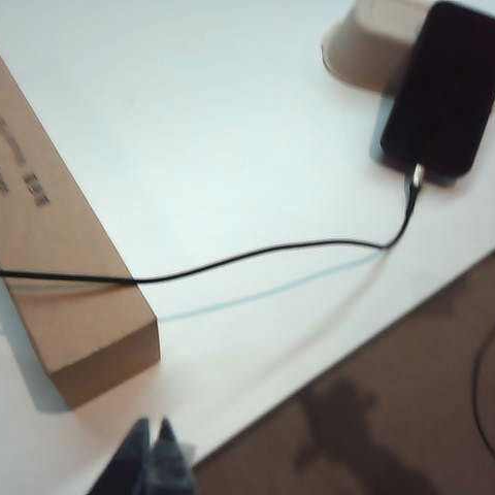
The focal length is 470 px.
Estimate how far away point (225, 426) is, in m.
0.303
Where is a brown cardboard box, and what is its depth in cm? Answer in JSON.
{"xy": [93, 332], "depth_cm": 26.0}
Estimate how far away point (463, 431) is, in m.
1.078
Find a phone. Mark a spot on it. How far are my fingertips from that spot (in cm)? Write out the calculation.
Where the fingertips would meet: at (153, 436), depth ~ 9.5 cm
Phone: at (460, 54), depth ~ 43.3 cm
Forward = object depth - fingertip depth = 43.3 - 9.5 = 33.8 cm
Right of the fingertips ~ 24.9 cm
Down from the fingertips ~ -21.7 cm
Straight-line distance = sqrt(forward**2 + right**2 + down**2) = sqrt(33.8**2 + 24.9**2 + (-21.7)**2) = 47.3 cm
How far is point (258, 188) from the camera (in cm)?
41.0
